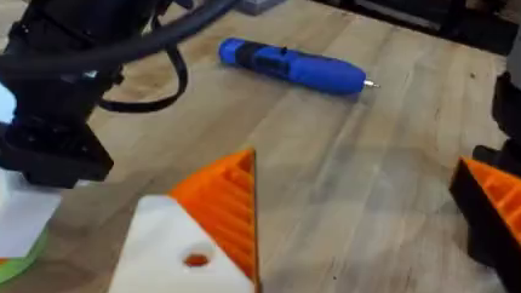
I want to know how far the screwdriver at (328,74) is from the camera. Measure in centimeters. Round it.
59

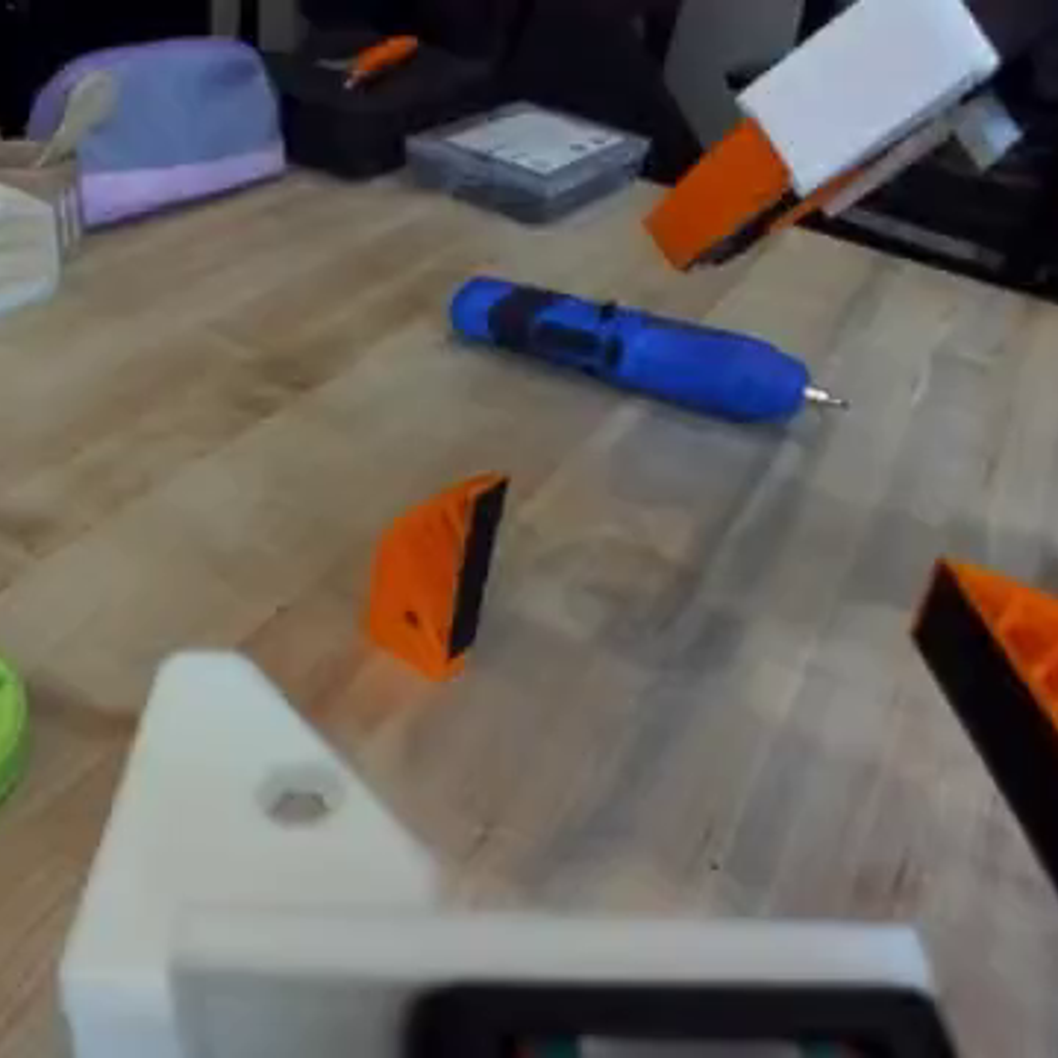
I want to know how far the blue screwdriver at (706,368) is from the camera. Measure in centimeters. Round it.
59

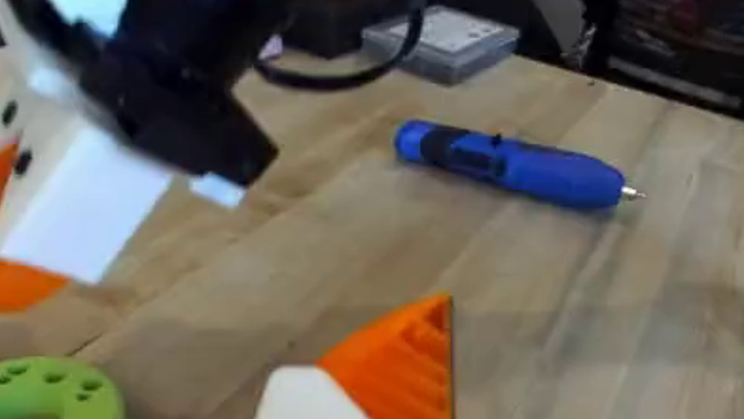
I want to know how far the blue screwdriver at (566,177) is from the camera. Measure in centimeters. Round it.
59

